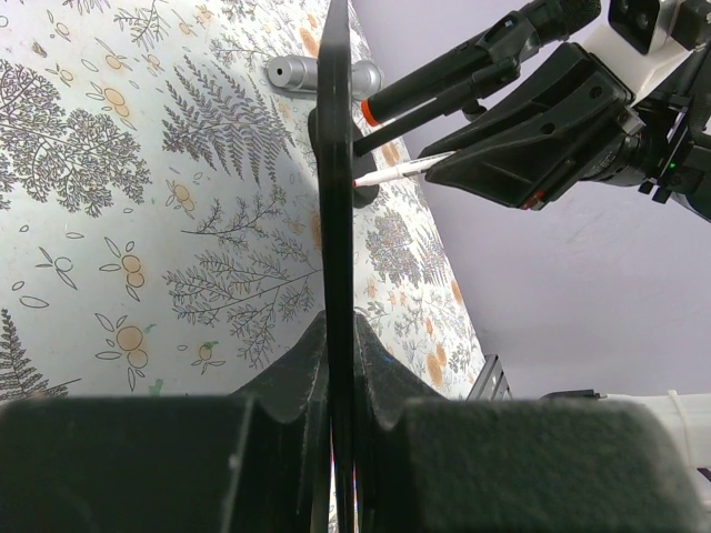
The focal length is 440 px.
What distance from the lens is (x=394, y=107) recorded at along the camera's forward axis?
1.576 ft

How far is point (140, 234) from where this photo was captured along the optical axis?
0.219m

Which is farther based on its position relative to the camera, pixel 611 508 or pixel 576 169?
pixel 576 169

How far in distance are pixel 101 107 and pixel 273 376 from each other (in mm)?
203

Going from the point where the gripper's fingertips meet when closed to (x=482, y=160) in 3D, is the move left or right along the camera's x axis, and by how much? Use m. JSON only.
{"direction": "right", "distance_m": 0.093}

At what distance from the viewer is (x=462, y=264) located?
0.755 m

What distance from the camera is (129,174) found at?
22.5 cm

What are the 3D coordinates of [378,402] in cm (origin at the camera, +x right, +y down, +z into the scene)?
(0.5, 2.3, 7.4)

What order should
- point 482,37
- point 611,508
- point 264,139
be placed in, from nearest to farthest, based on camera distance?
point 611,508
point 264,139
point 482,37

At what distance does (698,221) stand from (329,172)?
2.382ft

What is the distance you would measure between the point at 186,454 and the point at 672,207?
29.86 inches

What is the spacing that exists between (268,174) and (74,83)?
14.5cm

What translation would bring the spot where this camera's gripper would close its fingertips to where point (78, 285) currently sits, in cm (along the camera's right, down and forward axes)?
(-11.3, -1.1, 3.4)

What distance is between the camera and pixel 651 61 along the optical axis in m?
0.262

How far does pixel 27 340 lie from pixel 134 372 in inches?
1.75

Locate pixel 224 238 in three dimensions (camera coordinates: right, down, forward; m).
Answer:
(-0.076, -0.020, 0.271)

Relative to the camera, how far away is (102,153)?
21.5 centimetres

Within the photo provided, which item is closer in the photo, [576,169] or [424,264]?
[576,169]

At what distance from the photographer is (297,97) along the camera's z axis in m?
0.428

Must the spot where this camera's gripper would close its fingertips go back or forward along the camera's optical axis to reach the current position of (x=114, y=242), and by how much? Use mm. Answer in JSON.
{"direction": "forward", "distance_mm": 55}

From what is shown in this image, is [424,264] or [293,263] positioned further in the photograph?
[424,264]

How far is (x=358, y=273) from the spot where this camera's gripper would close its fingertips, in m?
0.266

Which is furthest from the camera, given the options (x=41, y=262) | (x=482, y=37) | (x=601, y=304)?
(x=601, y=304)

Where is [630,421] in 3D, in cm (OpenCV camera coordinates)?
(2.1, 1.1, 3.2)

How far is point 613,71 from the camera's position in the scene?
27.4 cm

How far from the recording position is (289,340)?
11.53 inches

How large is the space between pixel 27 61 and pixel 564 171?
317 mm
